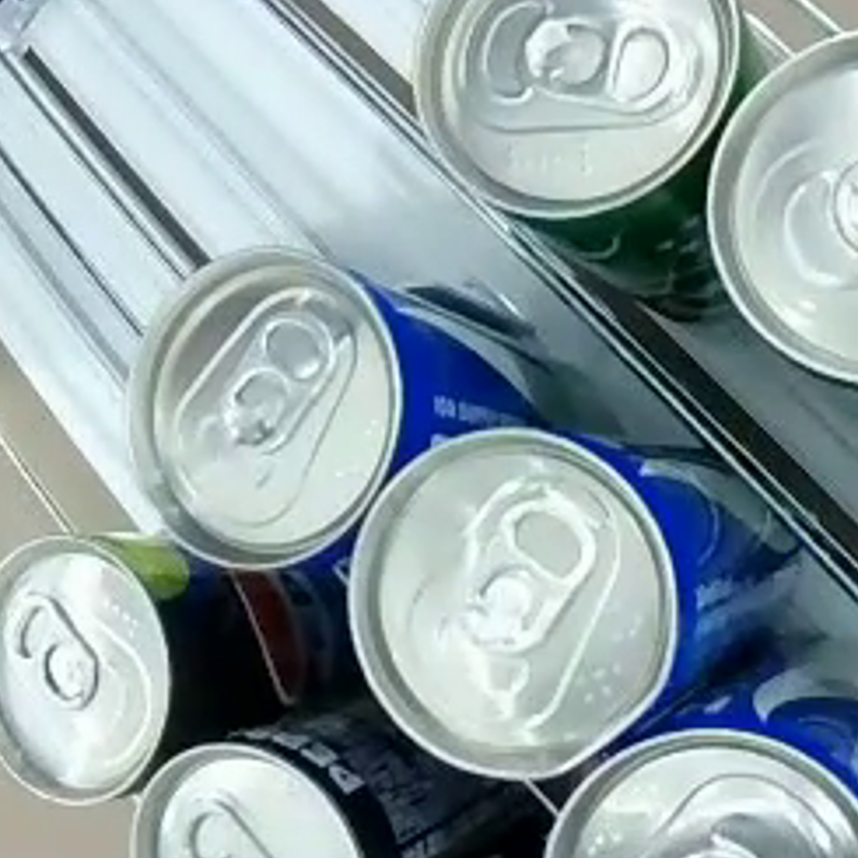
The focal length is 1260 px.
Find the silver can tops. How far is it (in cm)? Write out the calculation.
Position in the image: (509, 604)
Edges: (405, 475), (618, 730)
Apparent span = √((618 - 405)² + (730 - 475)²) = 332 px
Physical span ≈ 5.0 cm
Distance from the camera = focal length · physical span / apparent span = 1260 · 5.0 / 332 = 19.0 cm
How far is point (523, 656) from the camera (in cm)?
18.4
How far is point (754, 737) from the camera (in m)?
0.176
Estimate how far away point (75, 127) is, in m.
0.363
